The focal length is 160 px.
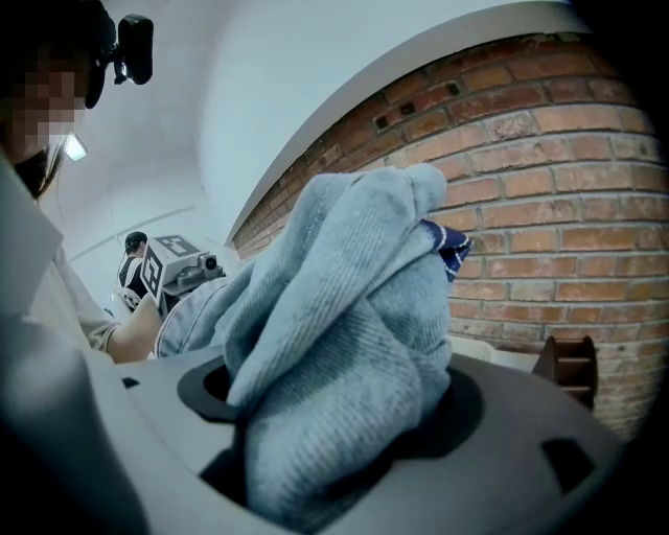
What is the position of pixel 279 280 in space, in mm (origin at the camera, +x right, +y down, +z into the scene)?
(-24, 7, 76)

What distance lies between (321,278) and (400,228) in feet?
0.14

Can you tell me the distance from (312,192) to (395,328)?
77mm

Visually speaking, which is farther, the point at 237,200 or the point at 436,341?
the point at 237,200

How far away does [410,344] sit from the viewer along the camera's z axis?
0.207 feet

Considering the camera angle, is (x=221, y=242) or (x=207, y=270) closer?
(x=207, y=270)

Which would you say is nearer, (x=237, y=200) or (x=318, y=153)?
(x=318, y=153)

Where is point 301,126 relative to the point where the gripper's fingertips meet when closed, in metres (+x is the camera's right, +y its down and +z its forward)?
(-0.062, -0.415, 0.219)

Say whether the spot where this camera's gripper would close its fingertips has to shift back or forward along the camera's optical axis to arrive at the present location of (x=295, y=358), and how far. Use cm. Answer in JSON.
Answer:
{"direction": "back", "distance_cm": 4.9}

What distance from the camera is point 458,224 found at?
0.957 feet

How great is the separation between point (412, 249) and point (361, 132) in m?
0.47

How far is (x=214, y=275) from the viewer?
20.2cm

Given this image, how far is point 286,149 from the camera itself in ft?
1.37

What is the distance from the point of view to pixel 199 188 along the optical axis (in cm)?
180.4

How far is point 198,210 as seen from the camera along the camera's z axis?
5.914 feet

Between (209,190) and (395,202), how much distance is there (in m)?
2.26

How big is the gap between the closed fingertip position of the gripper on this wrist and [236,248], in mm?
2293

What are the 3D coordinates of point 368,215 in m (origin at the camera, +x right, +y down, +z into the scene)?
(0.017, -0.021, 0.063)

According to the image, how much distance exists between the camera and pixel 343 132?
388 millimetres

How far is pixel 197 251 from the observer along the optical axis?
0.625 ft

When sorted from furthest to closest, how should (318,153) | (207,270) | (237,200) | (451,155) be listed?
(237,200) → (318,153) → (451,155) → (207,270)

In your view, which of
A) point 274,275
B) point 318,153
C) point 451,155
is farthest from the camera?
point 318,153

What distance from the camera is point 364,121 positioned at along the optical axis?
334mm

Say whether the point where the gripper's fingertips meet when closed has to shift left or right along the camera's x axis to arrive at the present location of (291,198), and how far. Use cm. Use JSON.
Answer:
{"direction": "left", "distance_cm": 16.7}

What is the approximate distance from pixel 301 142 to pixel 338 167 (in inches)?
5.45

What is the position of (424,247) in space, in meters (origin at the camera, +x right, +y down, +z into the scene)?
(0.046, -0.010, 0.068)

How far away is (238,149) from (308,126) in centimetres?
51.0
